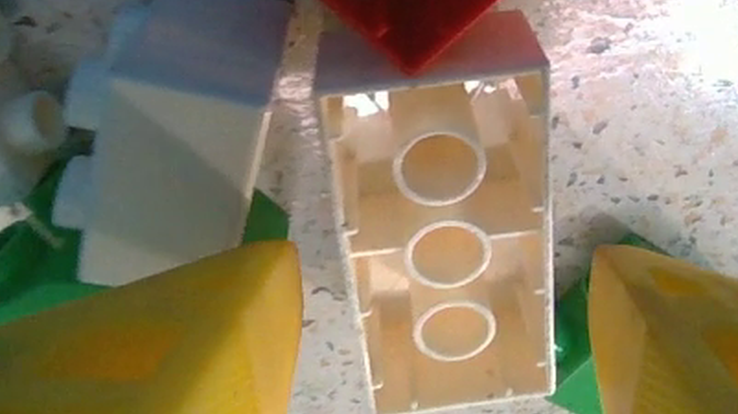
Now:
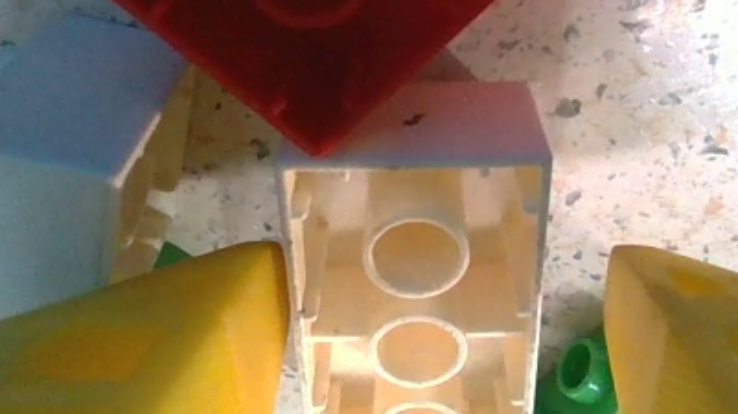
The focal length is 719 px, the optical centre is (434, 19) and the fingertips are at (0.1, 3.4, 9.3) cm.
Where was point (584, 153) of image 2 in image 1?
[611, 86]
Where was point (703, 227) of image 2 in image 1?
[710, 153]
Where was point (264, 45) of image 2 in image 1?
out of view
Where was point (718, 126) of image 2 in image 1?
[726, 61]
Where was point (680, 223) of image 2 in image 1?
[690, 149]
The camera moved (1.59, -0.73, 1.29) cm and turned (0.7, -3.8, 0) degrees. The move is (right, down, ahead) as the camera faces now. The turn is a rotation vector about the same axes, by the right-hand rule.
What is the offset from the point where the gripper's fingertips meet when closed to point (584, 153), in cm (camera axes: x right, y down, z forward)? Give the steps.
Match in image 1: (611, 86)
Lens distortion: small
Corrected for the turn = (611, 86) rotated by (-0.7, 3.8, 0) degrees = (663, 96)
Parallax in x = 663 - 584 = 79 px
Pixels from centre = 663 - 434 = 229 px
Depth = (focal length * move right - pixels from centre * move ahead) / parallax = (719 * 1.59 - 229 * 1.29) / 79 = (1143.21 - 295.41) / 79 = 847.8 / 79 = 10.7 cm
Right of the camera = (x - centre x) * depth / focal length = (584 - 434) * 10.7 / 719 = 2.2 cm
Down from the camera = (y - centre y) * depth / focal length = (153 - 19) * 10.7 / 719 = 2.0 cm
From the fingertips = (right, down, depth) - fingertips = (2.2, 2.0, 10.7) - (0.1, 3.4, 9.3) = (2.1, -1.4, 1.4) cm
Between the fingers? no
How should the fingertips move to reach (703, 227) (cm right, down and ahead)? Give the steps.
Match in image 1: (710, 153)
Lens distortion: small
Corrected for the turn = (710, 153) rotated by (-0.7, 3.8, 0) degrees = (767, 166)
Parallax in x = 767 - 703 = 64 px
Pixels from centre = 767 - 434 = 333 px
Depth = (focal length * move right - pixels from centre * move ahead) / parallax = (719 * 1.59 - 333 * 1.29) / 64 = (1143.21 - 429.57) / 64 = 713.64 / 64 = 11.2 cm
Right of the camera = (x - centre x) * depth / focal length = (703 - 434) * 11.2 / 719 = 4.2 cm
Down from the camera = (y - centre y) * depth / focal length = (227 - 19) * 11.2 / 719 = 3.2 cm
From the fingertips = (right, down, depth) - fingertips = (4.2, 3.2, 11.2) - (0.1, 3.4, 9.3) = (4.1, -0.2, 1.9) cm
Between the fingers? no
